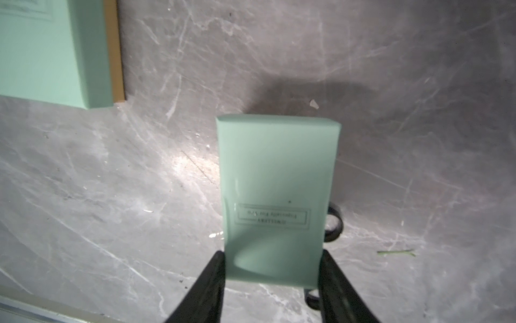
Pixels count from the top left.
how long is the small framed label at [289, 218] actually, not in the image
a) 2.1 cm b) 3.3 cm
b
the depth at the small framed label at [289, 218]?
a) 4.3 cm b) 8.2 cm
b
